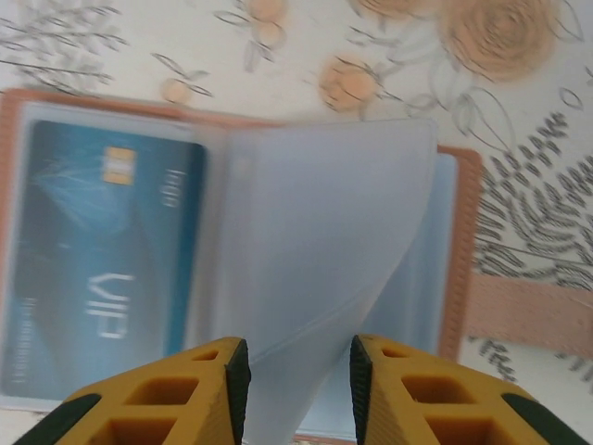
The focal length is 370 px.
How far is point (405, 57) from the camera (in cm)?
12.4
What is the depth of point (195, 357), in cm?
7.9
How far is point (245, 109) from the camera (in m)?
0.123
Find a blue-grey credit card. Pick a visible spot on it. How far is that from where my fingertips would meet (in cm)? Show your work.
Where the fingertips would meet: at (299, 354), depth ~ 9.4 cm
Blue-grey credit card: at (102, 255), depth ~ 11.6 cm
Ahead = object depth - fingertip depth = 11.6 - 9.4 = 2.2 cm
Right of the fingertips ~ -6.3 cm
Down from the fingertips ~ -2.3 cm
Total distance = sqrt(ahead**2 + right**2 + down**2) = sqrt(2.2**2 + (-6.3)**2 + (-2.3)**2) = 7.1 cm
